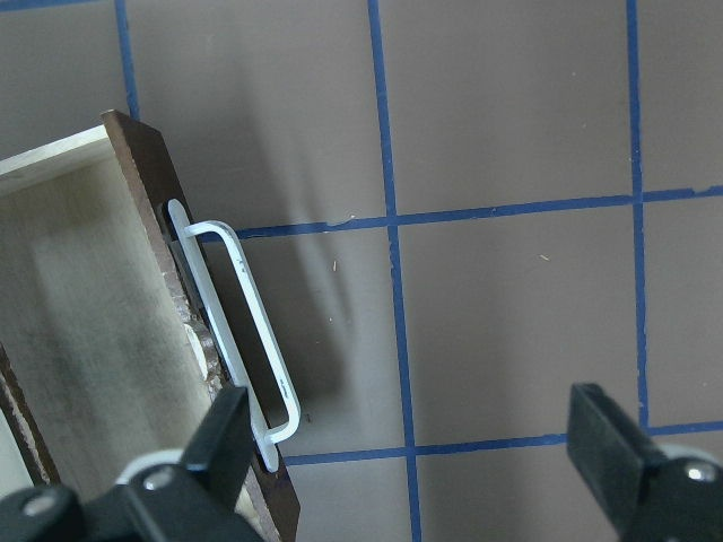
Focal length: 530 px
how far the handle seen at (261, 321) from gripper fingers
~0.223 m
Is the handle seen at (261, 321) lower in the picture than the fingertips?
no
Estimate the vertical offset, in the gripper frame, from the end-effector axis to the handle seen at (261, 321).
down: 0.039 m
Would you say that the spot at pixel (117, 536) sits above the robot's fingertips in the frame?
no
